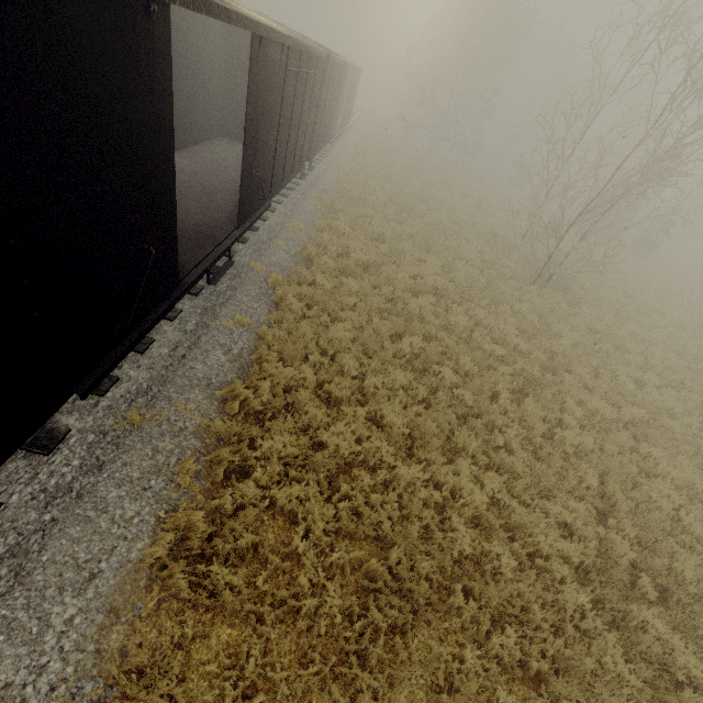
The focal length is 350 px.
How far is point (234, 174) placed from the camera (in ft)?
34.9

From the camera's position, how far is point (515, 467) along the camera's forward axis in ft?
22.1

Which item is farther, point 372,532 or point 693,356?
point 693,356

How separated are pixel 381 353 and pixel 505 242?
15085 millimetres

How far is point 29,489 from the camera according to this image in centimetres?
405

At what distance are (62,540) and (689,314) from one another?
25.8 m

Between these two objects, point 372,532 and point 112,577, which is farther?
point 372,532

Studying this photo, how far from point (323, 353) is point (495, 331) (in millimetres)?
5888

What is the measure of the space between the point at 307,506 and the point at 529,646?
346cm

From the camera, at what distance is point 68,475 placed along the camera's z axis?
4.32m

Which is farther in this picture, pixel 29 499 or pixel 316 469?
pixel 316 469

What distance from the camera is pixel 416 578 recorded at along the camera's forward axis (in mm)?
4926

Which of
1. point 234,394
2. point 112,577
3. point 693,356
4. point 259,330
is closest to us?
point 112,577

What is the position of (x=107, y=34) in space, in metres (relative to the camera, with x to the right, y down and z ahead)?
(-2.05, -2.66, 2.95)

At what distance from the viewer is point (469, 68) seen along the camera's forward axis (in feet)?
104

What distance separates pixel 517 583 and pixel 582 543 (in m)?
1.92

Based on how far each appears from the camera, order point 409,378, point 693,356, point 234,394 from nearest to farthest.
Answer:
point 234,394 → point 409,378 → point 693,356

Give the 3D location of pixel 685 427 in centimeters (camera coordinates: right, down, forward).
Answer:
(914, 209, 961)

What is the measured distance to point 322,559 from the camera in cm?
475

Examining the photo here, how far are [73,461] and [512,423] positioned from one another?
26.1 ft

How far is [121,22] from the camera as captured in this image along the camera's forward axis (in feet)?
10.0
